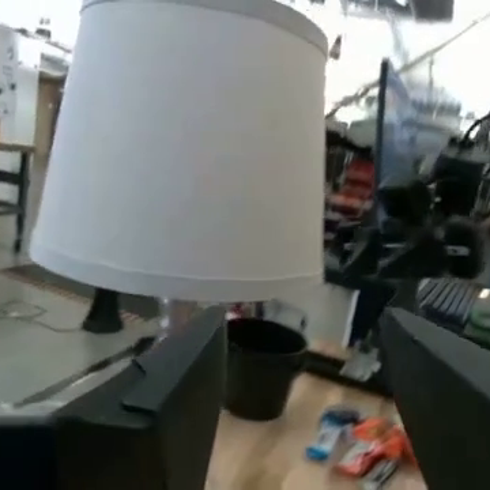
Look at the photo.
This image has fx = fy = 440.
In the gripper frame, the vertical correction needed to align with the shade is 0.015 m up.
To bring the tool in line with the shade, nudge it left.
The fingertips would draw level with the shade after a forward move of 0.208 m.
